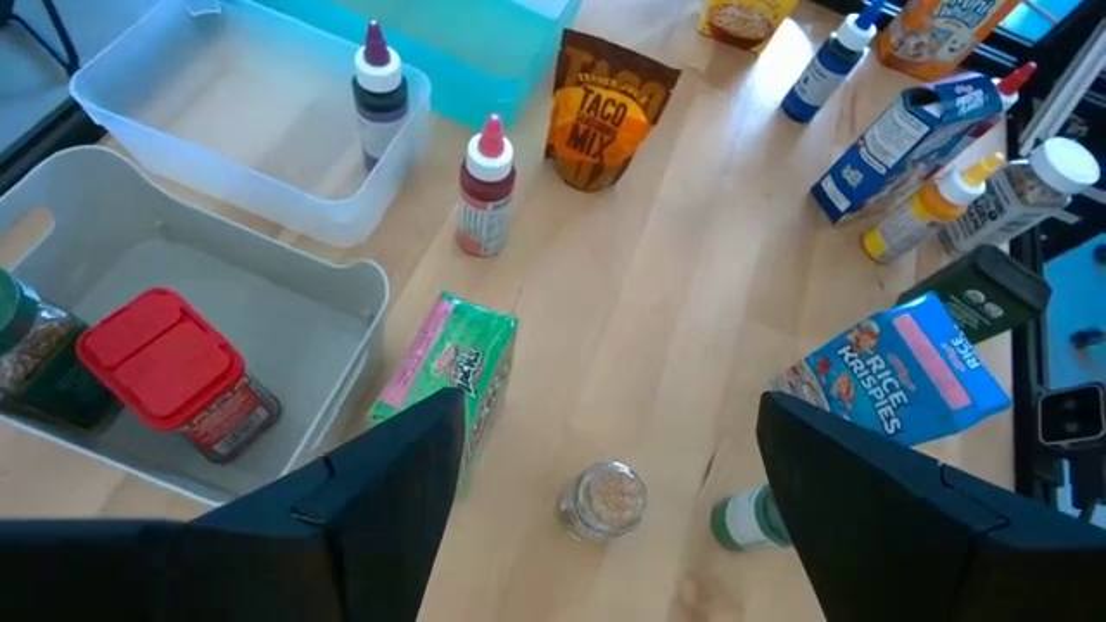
**Question:** How far apart, point to point, are the red-capped bottle near x=489, y=154 and the grey bin near x=294, y=304 in metres? Format: JSON
**Answer:** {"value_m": 0.163}

**Question:** How far should the jaws open to grab the red-capped bottle near x=489, y=154 in metres? Format: JSON
**Answer:** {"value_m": 0.032}

